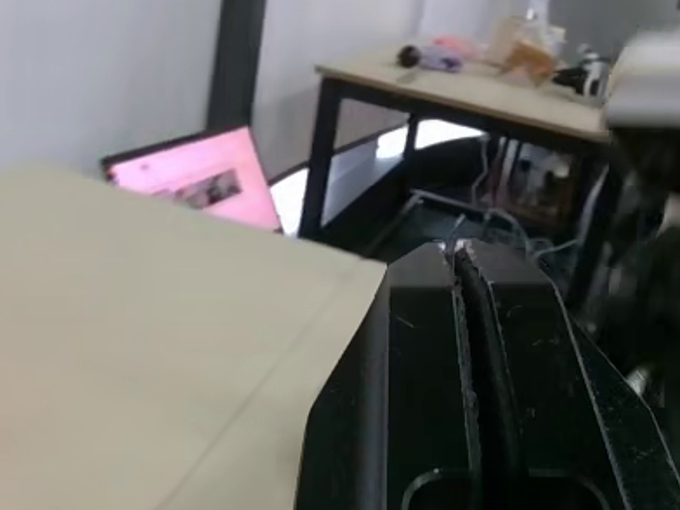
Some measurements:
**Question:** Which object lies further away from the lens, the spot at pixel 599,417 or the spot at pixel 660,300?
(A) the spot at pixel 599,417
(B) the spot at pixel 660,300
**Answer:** B

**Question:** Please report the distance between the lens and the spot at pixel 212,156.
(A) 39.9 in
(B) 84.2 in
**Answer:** A

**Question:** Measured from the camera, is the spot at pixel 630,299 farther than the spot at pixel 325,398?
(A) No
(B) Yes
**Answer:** B

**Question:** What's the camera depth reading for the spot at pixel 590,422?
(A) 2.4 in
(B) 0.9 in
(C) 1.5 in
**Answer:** A

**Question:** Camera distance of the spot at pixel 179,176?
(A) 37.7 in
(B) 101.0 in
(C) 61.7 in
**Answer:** A

